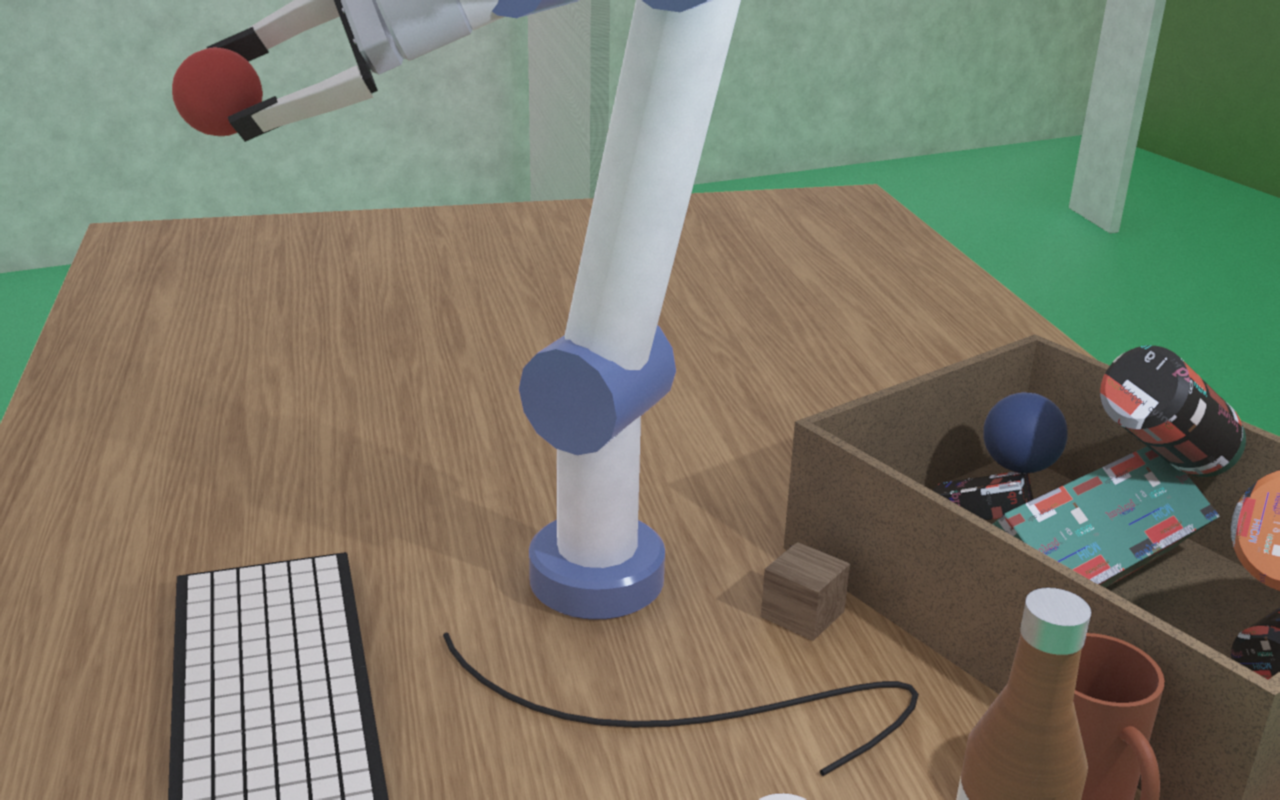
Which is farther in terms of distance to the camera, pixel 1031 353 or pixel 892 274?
pixel 892 274

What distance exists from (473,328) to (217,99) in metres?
0.51

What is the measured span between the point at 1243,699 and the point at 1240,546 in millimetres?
143

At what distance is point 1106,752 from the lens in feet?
2.48

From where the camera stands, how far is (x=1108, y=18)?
3.59 m

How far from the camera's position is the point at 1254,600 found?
1.01 m

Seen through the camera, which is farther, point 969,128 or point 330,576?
point 969,128

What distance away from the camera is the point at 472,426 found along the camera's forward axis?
48.98 inches

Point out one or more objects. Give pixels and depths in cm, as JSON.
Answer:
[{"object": "ball", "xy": [1025, 433], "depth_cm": 102.6}, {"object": "jar", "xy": [1173, 411], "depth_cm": 90.7}]

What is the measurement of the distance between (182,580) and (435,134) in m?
2.73

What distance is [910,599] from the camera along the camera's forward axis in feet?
3.14

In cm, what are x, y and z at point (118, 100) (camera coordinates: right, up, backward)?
(-128.8, 74.0, -316.7)

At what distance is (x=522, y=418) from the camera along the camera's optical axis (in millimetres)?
1261

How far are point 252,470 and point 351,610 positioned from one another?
26.3 cm

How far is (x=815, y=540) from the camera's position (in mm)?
1031

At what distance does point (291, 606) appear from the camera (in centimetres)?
95.8

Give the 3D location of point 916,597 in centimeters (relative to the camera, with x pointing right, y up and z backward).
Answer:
(20.5, -14.7, -95.3)

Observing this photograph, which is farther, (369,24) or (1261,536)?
(369,24)
